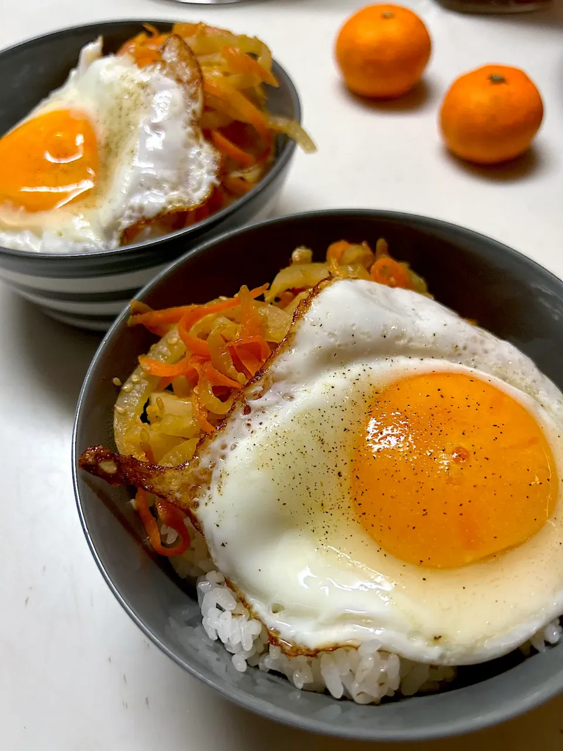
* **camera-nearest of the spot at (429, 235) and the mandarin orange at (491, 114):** the spot at (429, 235)
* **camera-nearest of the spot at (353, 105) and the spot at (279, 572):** the spot at (279, 572)
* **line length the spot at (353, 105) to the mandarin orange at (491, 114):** 0.103 metres
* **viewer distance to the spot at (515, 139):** 0.478 metres
